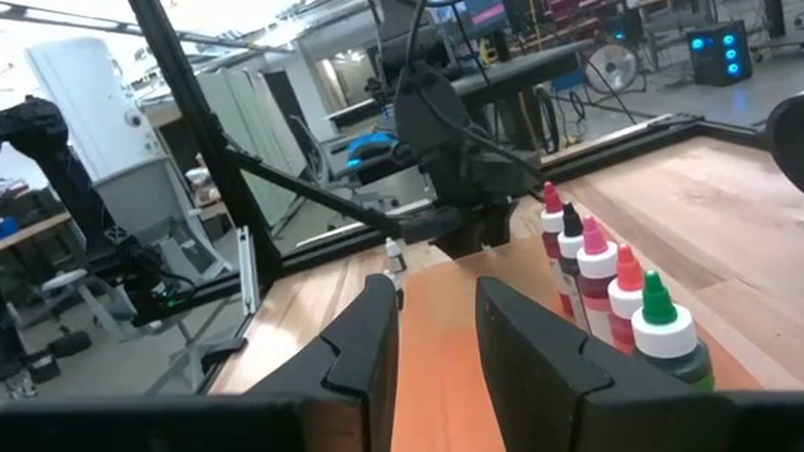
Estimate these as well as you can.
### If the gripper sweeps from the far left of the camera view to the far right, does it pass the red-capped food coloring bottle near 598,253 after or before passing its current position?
After

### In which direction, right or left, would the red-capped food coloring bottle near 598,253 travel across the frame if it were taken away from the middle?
Right

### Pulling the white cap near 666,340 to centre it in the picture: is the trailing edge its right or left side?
Right

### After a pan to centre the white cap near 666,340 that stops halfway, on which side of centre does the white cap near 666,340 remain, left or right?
Right

